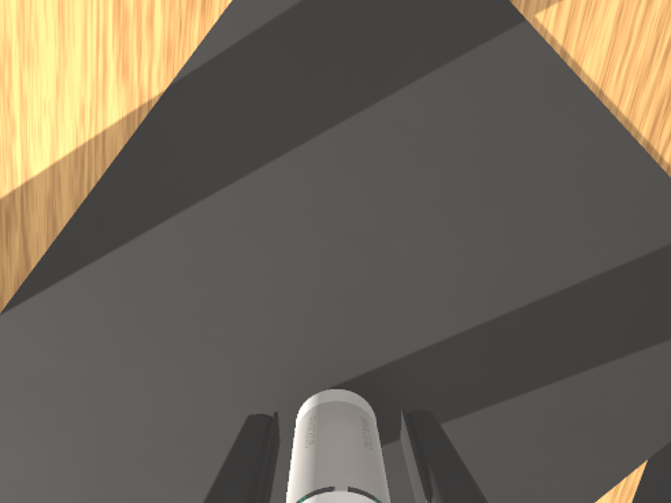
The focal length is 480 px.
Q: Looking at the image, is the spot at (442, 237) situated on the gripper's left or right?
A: right
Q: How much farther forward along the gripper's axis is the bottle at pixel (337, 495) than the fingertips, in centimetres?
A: 7.2
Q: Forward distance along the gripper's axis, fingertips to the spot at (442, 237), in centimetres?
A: 16.9
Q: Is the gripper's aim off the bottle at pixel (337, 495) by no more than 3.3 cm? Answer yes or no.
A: no
